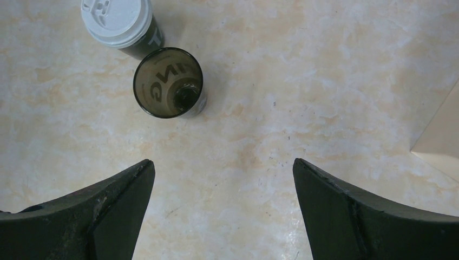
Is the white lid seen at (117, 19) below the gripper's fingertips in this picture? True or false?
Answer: False
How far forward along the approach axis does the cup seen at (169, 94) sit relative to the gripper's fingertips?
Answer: 203 millimeters
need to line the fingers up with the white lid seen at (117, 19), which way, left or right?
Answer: Left
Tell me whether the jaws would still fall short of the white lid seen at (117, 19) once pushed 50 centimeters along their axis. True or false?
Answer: False
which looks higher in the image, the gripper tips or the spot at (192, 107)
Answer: The spot at (192, 107)
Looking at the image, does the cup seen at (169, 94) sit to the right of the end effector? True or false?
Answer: False
